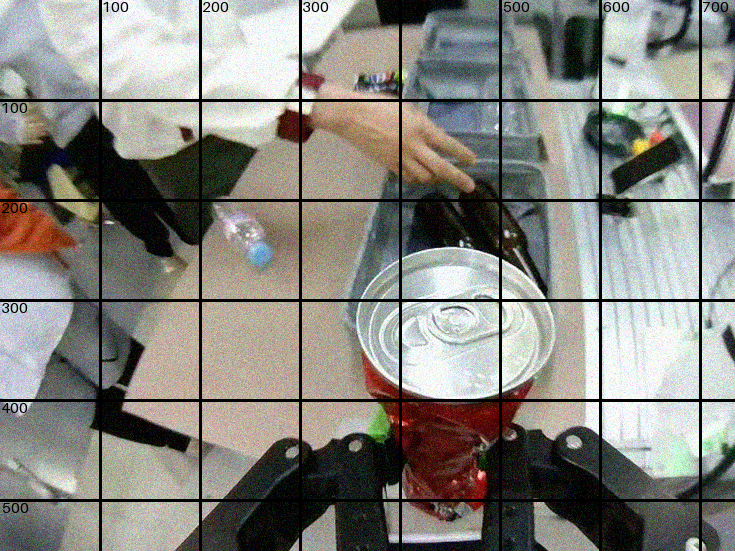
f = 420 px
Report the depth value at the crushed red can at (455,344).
Roughly 10.1 cm
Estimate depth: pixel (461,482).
Roughly 12.4 cm
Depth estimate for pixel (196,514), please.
Roughly 115.4 cm
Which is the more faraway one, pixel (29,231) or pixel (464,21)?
Pixel (464,21)
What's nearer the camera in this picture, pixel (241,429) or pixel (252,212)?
Pixel (241,429)
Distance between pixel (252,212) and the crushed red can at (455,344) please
Roughly 64.8 cm
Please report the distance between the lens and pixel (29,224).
Roughly 66.1 cm
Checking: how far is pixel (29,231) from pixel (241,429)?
Roughly 64.7 cm
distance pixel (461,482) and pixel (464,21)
Roughly 114.2 cm
